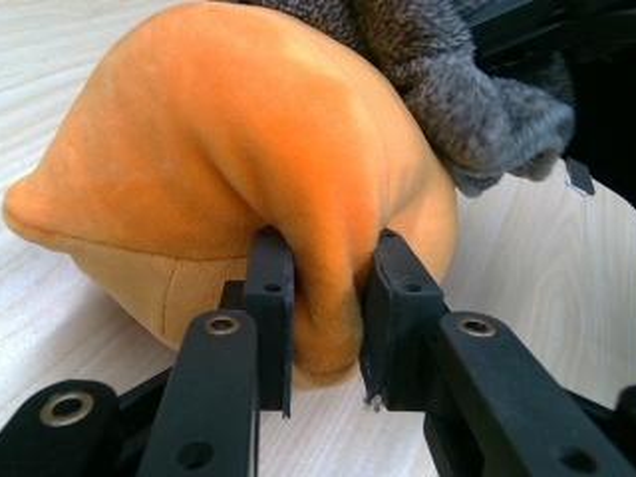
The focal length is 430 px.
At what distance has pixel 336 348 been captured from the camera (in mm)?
92

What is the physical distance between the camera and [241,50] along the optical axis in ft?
0.27

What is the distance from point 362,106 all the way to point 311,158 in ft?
0.05

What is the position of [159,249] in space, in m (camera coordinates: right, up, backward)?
(-0.038, -0.003, -0.102)

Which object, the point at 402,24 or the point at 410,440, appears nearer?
the point at 402,24

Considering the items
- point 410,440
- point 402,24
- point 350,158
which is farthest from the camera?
point 410,440

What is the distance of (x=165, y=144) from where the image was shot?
0.10 metres

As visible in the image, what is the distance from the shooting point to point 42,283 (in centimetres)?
15.6

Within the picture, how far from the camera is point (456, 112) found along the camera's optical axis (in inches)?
4.92

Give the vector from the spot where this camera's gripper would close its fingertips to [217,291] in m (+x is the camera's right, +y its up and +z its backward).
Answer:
(-0.026, -0.005, 0.009)

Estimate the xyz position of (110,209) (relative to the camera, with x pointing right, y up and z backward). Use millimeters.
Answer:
(-48, 7, -96)

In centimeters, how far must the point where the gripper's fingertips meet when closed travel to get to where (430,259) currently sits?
3.4

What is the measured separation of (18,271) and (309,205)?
13.4cm

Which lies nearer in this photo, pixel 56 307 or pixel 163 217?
pixel 163 217

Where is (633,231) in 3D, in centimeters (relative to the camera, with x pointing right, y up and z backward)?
(25.3, 0.6, -36.5)

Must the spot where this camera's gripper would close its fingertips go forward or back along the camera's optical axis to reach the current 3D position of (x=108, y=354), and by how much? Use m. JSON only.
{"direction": "forward", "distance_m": 0.035}

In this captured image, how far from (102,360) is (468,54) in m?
0.15

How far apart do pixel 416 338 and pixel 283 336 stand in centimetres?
2.4

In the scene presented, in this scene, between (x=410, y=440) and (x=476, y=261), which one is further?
(x=476, y=261)

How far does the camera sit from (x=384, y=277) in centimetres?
8.2

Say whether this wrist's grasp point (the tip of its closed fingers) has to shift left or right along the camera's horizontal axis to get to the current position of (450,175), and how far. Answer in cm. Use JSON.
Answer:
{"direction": "right", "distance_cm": 3.8}

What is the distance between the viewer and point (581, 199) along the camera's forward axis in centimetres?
36.8

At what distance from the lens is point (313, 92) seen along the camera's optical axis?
0.08m

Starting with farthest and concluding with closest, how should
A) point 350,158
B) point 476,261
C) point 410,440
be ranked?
point 476,261, point 410,440, point 350,158

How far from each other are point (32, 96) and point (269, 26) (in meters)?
0.19

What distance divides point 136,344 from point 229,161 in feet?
0.33

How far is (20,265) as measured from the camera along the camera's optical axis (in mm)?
157
